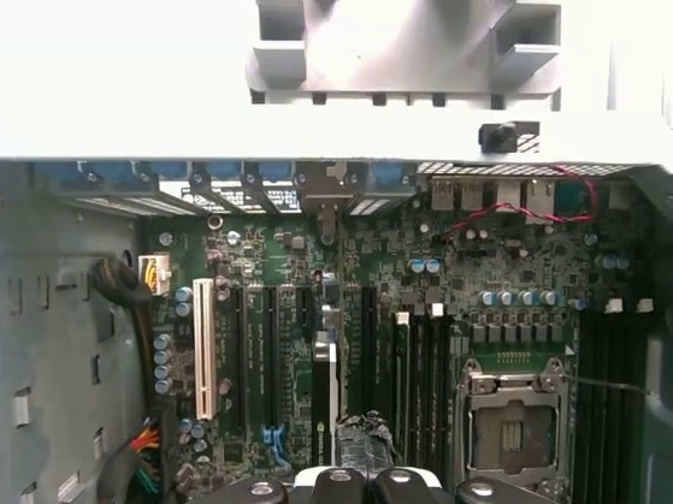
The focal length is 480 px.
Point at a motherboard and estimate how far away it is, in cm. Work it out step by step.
Pixel: (426, 318)
Edges: (156, 337), (578, 341)
Span in pixels = √((578 − 156)² + (341 − 337)²) = 422 px
Real span ≈ 27.1 cm
Depth = focal length × real span ÷ span in pixels = 480 × 27.1 ÷ 422 = 30.8 cm
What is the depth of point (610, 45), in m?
0.315
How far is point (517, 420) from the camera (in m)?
0.310
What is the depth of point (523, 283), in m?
0.306
